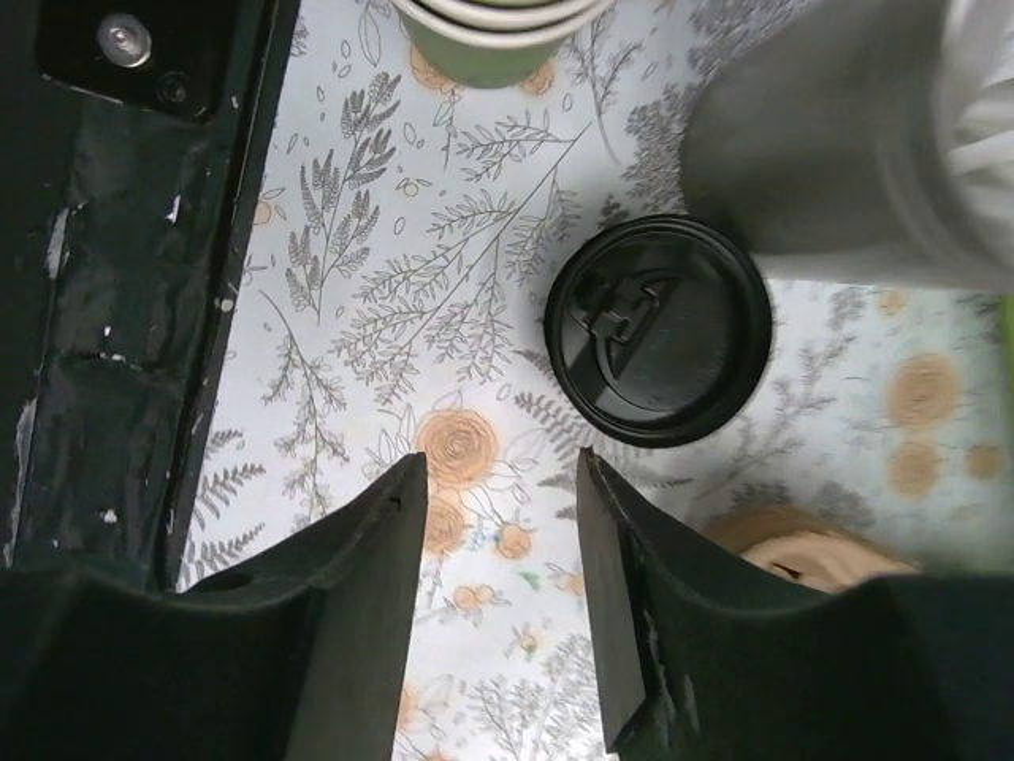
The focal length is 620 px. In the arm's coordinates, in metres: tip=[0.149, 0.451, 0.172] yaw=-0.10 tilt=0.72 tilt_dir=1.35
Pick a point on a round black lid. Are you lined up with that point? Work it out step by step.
Round black lid: pixel (659, 308)
Where the gripper would land if it went straight down: (472, 379)
Offset right in the picture ≈ 0.075 m
Offset up in the picture ≈ 0.035 m
Picture right, in the arm's axes = (cos(yaw), sin(yaw)) = (cos(-0.10), sin(-0.10)) = (0.995, -0.100)
Picture up, in the arm's axes = (-sin(yaw), cos(yaw)) = (0.100, 0.995)
Move = offset right × picture right + offset up × picture up = 0.075 × (0.995, -0.100) + 0.035 × (0.100, 0.995) = (0.078, 0.027) m
Goal = tip + move = (0.149, 0.451) + (0.078, 0.027) = (0.227, 0.478) m
Distance to move = √(0.078² + 0.027²) = 0.083 m
Lined up (within 0.02 m)? 0.083 ≥ 0.02, so no
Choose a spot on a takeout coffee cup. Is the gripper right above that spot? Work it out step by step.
Takeout coffee cup: pixel (460, 59)
Where the gripper would land if it went straight down: (472, 379)
Offset right in the picture ≈ -0.007 m
Offset up in the picture ≈ 0.121 m
Picture right, in the arm's axes = (cos(yaw), sin(yaw)) = (cos(-0.10), sin(-0.10)) = (0.995, -0.100)
Picture up, in the arm's axes = (-sin(yaw), cos(yaw)) = (0.100, 0.995)
Move = offset right × picture right + offset up × picture up = -0.007 × (0.995, -0.100) + 0.121 × (0.100, 0.995) = (0.005, 0.121) m
Goal = tip + move = (0.149, 0.451) + (0.005, 0.121) = (0.154, 0.572) m
Distance to move = √(0.005² + 0.121²) = 0.121 m
Lined up (within 0.02 m)? 0.121 ≥ 0.02, so no
